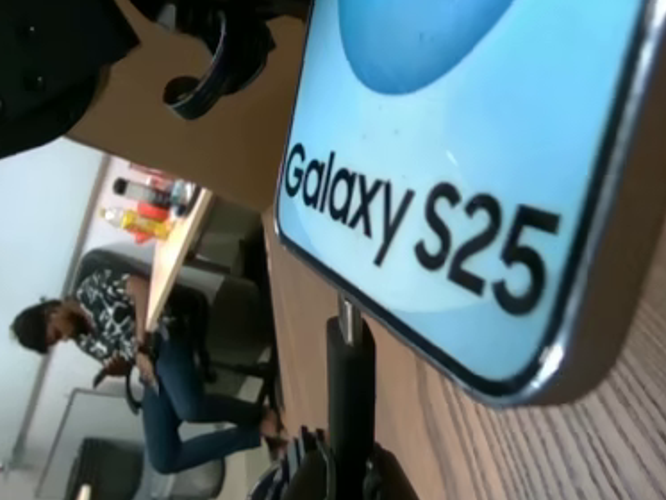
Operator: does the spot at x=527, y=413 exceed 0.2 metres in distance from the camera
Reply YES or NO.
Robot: YES
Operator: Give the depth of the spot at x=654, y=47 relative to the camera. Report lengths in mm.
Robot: Maybe 39 millimetres.
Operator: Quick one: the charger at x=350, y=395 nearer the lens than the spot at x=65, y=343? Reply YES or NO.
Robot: YES
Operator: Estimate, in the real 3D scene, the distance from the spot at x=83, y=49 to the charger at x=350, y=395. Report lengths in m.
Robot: It comes to 0.138 metres.
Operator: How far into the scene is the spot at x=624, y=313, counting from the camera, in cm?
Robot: Approximately 4.4 centimetres.
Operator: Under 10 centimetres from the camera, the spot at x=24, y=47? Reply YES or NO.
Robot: NO
